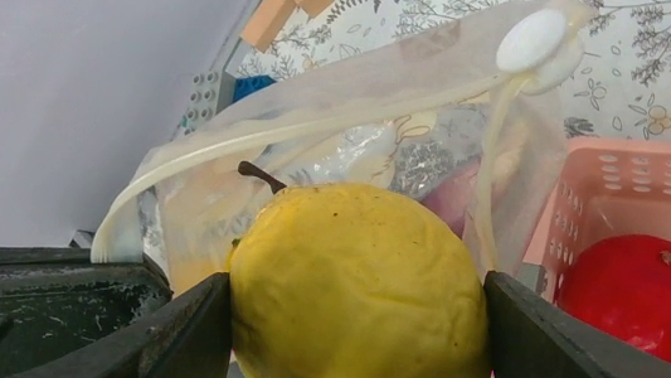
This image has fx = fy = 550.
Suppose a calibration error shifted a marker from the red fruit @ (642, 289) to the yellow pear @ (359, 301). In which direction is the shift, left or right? left
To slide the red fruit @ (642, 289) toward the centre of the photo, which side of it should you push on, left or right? right
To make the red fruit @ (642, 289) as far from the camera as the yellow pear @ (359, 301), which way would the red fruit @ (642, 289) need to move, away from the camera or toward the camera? toward the camera
